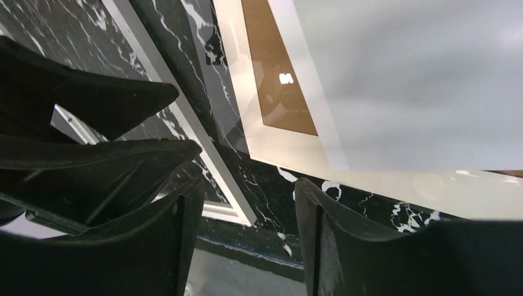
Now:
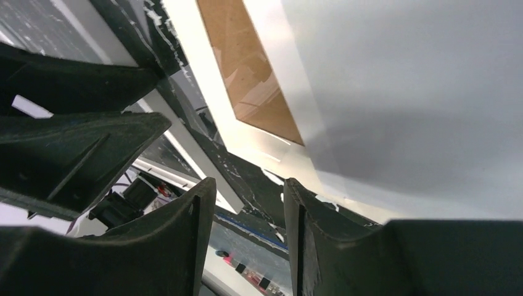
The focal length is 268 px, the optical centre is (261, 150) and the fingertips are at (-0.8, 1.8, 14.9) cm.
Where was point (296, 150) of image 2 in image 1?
[310, 141]
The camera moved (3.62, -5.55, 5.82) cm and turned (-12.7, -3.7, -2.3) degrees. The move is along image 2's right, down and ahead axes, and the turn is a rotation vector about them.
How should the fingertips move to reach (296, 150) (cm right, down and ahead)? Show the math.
In image 1: (310, 141)
Lens distortion: small
Corrected for the turn = (310, 141) rotated by (12.7, 3.7, 2.3) degrees = (332, 82)
Disparity in y = 82 - 150 = -68 px
Pixels from centre = 82 - 150 = -68 px
Depth = (focal length * move down - pixels from centre * move ahead) / disparity = (268 * (-5.55) - (-68) * 5.82) / (-68) = (-1487.4 - (-395.76)) / (-68) = -1091.64 / (-68) = 16.1 cm
Right of the camera = (x - centre x) * depth / focal length = (296 - 261) * 16.1 / 268 = 2.1 cm
Down from the camera = (y - centre y) * depth / focal length = (150 - 150) * 16.1 / 268 = 0.0 cm
Offset = (right, down, depth) - fingertips = (2.1, 0.0, 16.1) - (-0.8, 1.8, 14.9) = (2.9, -1.8, 1.2) cm
Between the fingers? no
